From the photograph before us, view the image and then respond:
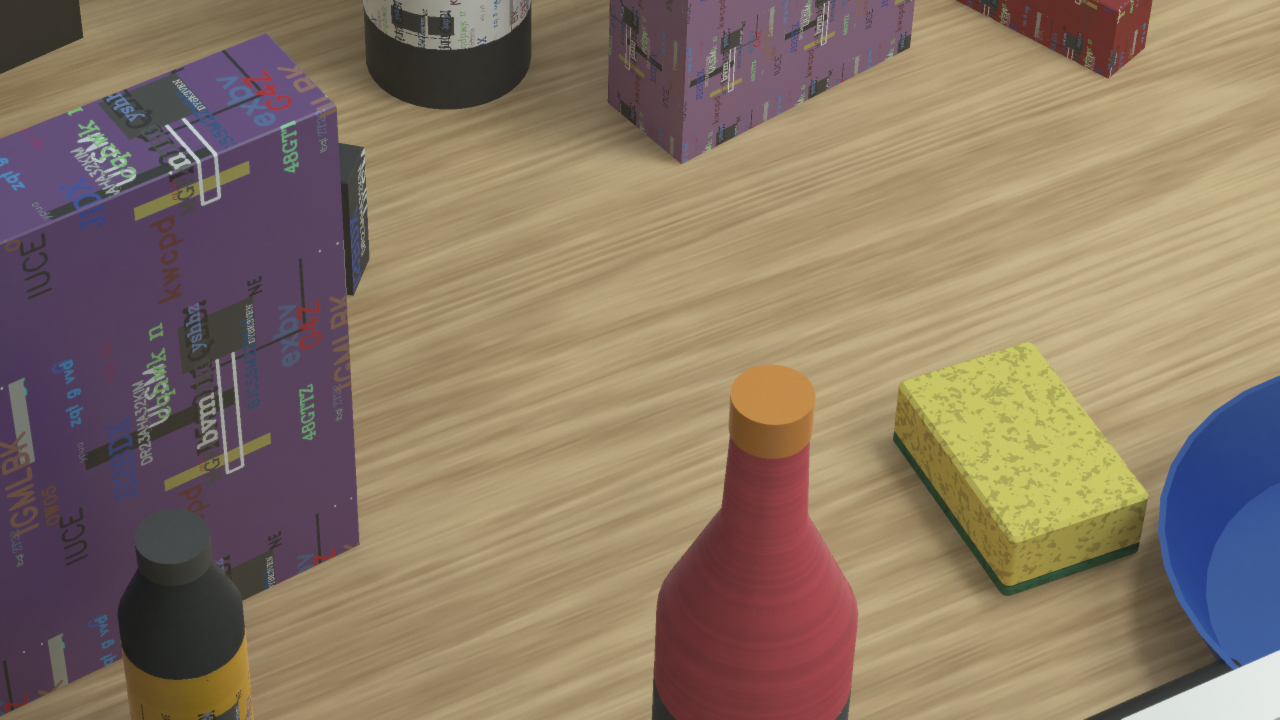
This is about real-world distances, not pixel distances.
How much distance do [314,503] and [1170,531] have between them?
38.2 centimetres

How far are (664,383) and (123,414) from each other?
32.0 centimetres

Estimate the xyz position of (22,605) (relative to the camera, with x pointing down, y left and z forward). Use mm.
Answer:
(104, 261, 1413)

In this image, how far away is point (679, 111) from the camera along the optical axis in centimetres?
169.7

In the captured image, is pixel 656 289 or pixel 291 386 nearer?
pixel 291 386

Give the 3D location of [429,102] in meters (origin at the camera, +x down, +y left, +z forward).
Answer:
(-0.134, 0.110, 1.744)

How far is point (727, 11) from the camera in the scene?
1669 millimetres

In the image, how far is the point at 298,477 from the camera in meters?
1.470

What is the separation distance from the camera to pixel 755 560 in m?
1.211

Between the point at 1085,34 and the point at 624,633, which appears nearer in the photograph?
the point at 624,633

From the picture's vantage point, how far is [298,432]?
1.452 metres

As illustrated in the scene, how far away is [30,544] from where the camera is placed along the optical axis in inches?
54.85

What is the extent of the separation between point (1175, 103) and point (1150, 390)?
0.218 meters

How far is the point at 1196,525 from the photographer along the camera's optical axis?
1.519 m

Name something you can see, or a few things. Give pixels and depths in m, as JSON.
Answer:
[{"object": "sponge", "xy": [1019, 468], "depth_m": 1.517}]

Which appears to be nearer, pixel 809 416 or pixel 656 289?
pixel 809 416

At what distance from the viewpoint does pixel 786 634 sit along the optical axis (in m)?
1.223

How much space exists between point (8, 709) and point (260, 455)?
15.6cm
